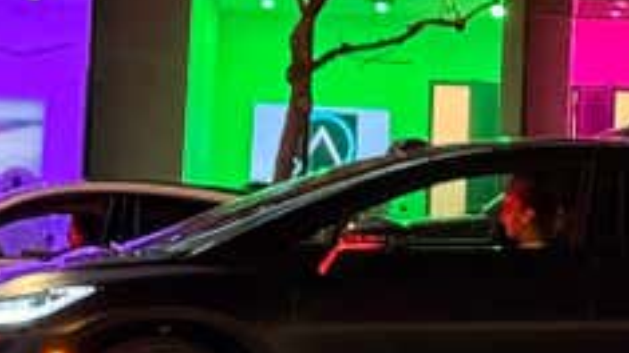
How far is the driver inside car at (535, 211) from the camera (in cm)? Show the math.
Endpoints: (531, 175), (531, 248)
Physical size ≈ 30.4 cm
Apparent size = 248 - 175 = 73 px
Focal length ≈ 1710 px
Distance = focal length · physical size / apparent size = 1710 · 30.4 / 73 = 712.1 cm
